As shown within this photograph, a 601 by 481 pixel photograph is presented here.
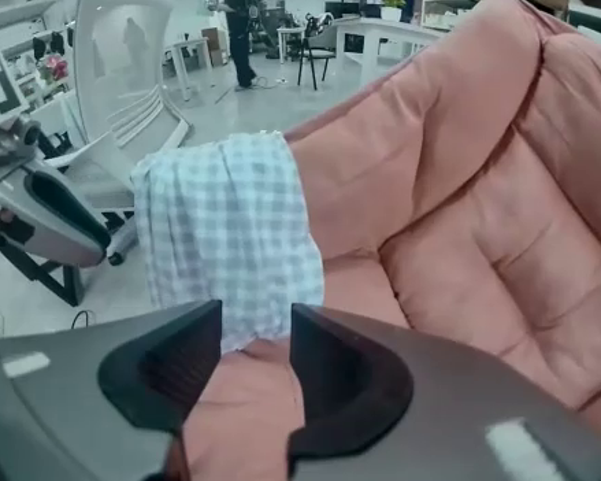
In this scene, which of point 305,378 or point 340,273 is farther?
point 340,273

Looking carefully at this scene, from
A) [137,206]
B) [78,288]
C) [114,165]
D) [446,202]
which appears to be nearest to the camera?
[137,206]

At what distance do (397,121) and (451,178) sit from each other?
0.385 ft

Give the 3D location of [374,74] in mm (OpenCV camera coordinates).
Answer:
(350, -679, 692)

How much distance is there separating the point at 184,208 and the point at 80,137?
1.382 feet

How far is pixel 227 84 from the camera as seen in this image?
2346mm

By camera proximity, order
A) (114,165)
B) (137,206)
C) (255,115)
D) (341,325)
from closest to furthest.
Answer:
(341,325)
(137,206)
(114,165)
(255,115)

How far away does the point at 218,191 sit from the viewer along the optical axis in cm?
20.5

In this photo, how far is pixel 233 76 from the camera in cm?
263.5

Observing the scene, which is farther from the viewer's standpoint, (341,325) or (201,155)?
(201,155)

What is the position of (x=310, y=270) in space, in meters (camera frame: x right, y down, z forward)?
(0.011, 0.032, 0.225)

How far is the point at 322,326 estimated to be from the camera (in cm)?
8.5

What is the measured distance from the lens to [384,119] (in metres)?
0.237

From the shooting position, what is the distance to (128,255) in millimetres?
761

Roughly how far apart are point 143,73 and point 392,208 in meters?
0.763

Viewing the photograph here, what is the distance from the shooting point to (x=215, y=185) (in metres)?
0.204

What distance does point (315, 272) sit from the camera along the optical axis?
225 millimetres

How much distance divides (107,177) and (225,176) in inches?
18.41

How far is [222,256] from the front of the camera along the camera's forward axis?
206 millimetres

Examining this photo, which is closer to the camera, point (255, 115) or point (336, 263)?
point (336, 263)

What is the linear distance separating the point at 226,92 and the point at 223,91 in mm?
101

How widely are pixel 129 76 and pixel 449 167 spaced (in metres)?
0.767

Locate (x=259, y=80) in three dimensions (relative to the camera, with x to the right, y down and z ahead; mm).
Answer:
(-537, -2370, 2412)
